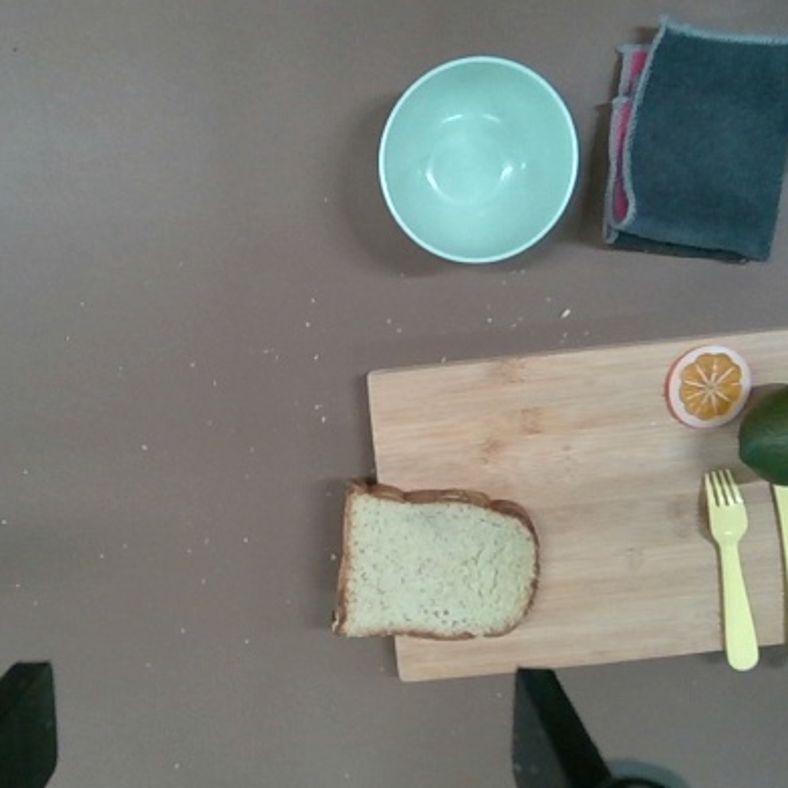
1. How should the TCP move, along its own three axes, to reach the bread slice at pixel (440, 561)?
Right: 8.4 cm, down: 9.8 cm, forward: 38.1 cm.
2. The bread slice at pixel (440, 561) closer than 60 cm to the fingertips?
Yes.
